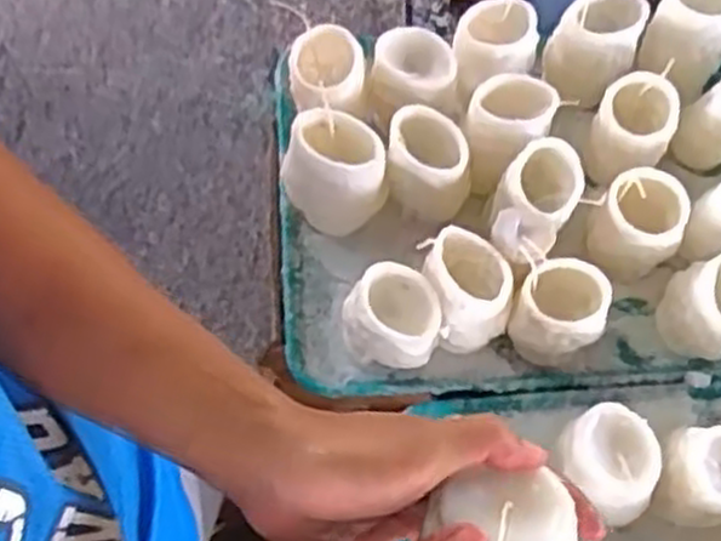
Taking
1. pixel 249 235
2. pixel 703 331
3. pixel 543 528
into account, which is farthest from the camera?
pixel 249 235

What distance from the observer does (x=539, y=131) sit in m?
0.739

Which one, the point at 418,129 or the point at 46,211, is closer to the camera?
the point at 46,211

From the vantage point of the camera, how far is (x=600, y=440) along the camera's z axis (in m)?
0.632

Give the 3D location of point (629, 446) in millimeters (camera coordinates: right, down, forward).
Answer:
(192, 126, 630)

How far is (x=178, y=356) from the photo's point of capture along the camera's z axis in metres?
0.403

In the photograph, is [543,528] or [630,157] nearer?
[543,528]

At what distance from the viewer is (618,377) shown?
0.747 metres

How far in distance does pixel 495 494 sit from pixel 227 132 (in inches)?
50.63

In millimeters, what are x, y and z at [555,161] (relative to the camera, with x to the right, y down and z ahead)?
(156, -86, 725)

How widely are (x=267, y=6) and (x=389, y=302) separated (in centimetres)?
110.0

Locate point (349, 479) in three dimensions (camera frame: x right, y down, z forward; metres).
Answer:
(-0.004, 0.088, 0.378)

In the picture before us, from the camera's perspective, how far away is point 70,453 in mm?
434

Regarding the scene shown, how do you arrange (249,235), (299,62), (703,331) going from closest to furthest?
1. (703,331)
2. (299,62)
3. (249,235)

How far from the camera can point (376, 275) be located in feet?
2.268

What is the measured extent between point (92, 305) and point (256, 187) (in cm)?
117.6

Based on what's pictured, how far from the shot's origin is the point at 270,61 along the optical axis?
1.643 metres

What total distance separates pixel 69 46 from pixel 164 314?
4.554ft

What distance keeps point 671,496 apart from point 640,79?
339 mm

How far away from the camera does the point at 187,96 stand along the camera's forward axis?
5.368 ft

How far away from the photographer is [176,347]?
40.5 centimetres

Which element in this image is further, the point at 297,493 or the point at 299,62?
the point at 299,62

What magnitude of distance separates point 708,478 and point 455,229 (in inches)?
10.35
